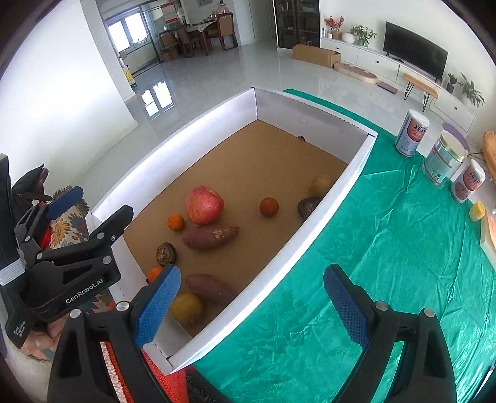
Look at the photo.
Is the red apple-like fruit at <204, 202>'s width bigger than 20 mm? Yes.
Before the grasp: does the brown round fruit at <269, 206> fit within a 80 mm grip aperture? Yes.
